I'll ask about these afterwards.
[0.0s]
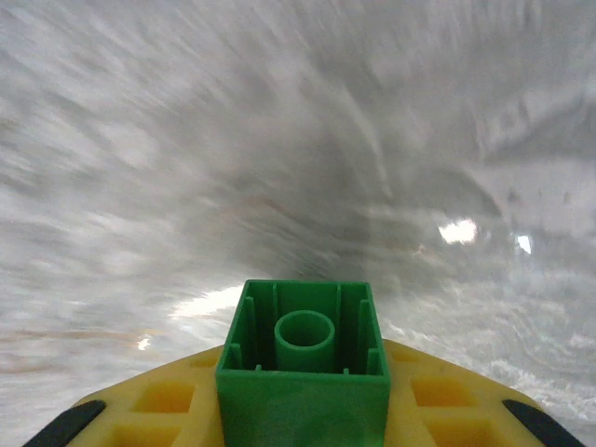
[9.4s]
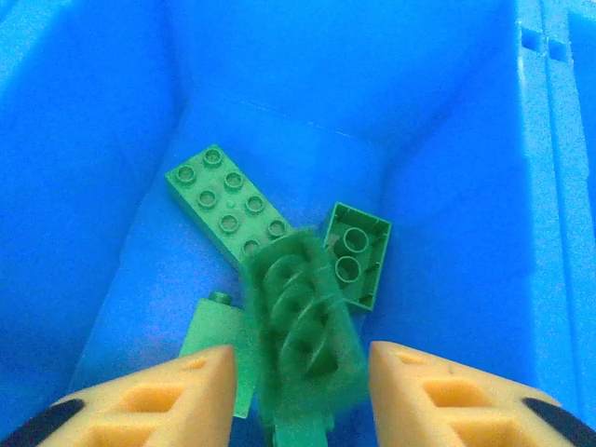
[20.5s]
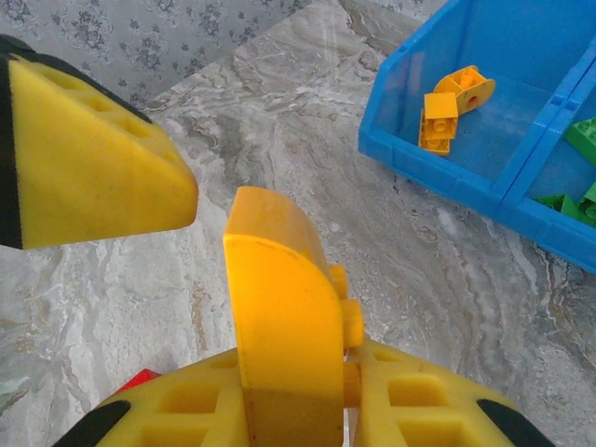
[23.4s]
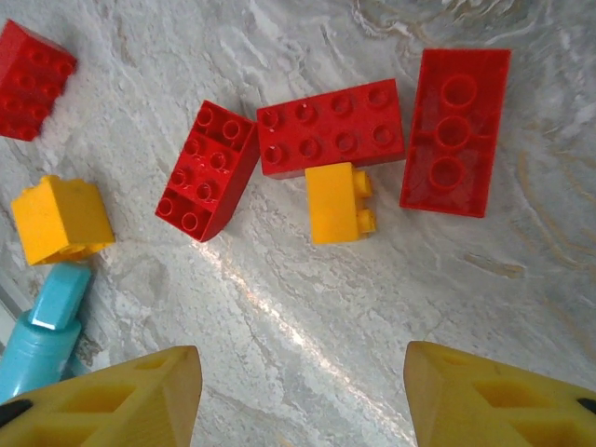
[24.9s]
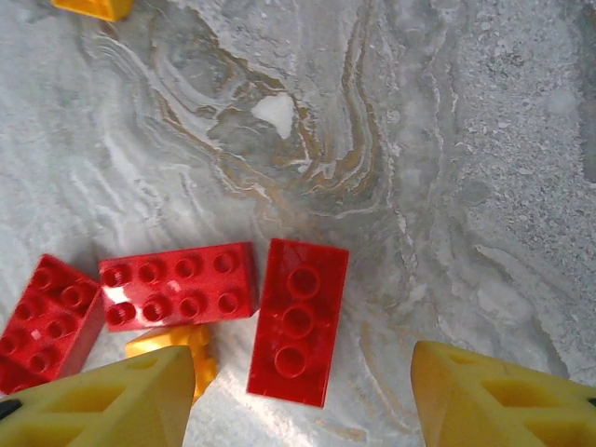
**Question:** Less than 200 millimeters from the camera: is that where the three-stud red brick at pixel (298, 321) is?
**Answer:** yes

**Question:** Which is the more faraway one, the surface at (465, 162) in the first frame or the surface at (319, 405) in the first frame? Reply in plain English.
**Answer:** Comparing how far the surface at (465, 162) in the first frame and the surface at (319, 405) in the first frame are from the camera, the farther is the surface at (465, 162) in the first frame.

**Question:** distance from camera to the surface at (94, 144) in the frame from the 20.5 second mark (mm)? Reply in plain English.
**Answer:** The z-distance from the camera to the surface at (94, 144) in the frame from the 20.5 second mark is 102 millimeters.

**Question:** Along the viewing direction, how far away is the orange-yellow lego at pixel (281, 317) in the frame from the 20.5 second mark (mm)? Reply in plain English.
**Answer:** The distance from the camera to the orange-yellow lego at pixel (281, 317) in the frame from the 20.5 second mark comes out to 63 millimeters.

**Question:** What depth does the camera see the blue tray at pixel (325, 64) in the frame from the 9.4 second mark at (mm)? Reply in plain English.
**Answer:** The camera is separated from the blue tray at pixel (325, 64) in the frame from the 9.4 second mark by 183 millimeters.

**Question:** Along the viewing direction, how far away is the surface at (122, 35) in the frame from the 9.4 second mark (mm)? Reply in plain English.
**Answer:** The picture puts the surface at (122, 35) in the frame from the 9.4 second mark at a depth of 121 millimeters.

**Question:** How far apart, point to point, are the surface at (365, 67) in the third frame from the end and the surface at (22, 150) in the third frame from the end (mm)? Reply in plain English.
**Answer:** The distance separating the surface at (365, 67) in the third frame from the end and the surface at (22, 150) in the third frame from the end is roughly 492 millimeters.

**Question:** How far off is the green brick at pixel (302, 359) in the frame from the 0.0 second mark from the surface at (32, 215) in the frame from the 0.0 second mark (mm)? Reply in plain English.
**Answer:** distance from the surface at (32, 215) in the frame from the 0.0 second mark to the green brick at pixel (302, 359) in the frame from the 0.0 second mark is roughly 94 millimeters

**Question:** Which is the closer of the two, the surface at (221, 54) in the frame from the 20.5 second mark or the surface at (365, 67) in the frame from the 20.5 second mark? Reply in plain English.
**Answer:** From the camera's viewpoint, the closer of the surface at (221, 54) in the frame from the 20.5 second mark and the surface at (365, 67) in the frame from the 20.5 second mark is the surface at (365, 67) in the frame from the 20.5 second mark.

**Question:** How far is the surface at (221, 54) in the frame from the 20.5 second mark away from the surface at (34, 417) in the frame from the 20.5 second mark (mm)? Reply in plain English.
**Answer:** The real-world distance between the surface at (221, 54) in the frame from the 20.5 second mark and the surface at (34, 417) in the frame from the 20.5 second mark is approximately 578 millimeters.

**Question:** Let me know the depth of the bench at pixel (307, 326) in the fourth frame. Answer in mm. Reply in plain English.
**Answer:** The depth of the bench at pixel (307, 326) in the fourth frame is 180 millimeters.

